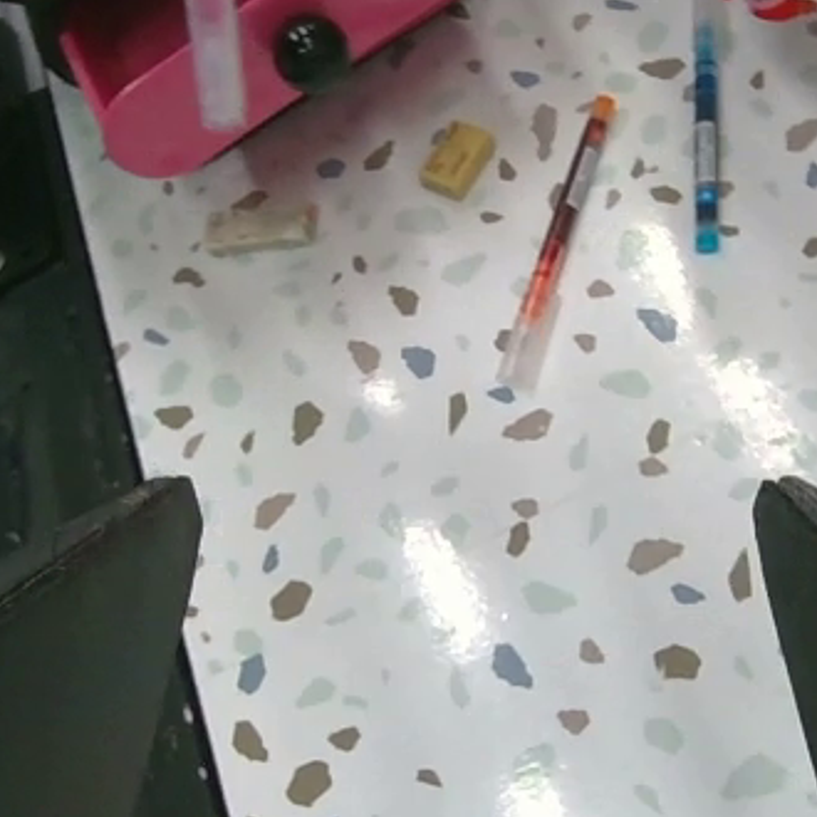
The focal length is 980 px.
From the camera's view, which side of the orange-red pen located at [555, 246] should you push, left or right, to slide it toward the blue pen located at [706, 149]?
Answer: left
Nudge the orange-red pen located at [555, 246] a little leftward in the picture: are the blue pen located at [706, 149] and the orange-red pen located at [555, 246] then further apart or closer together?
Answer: further apart
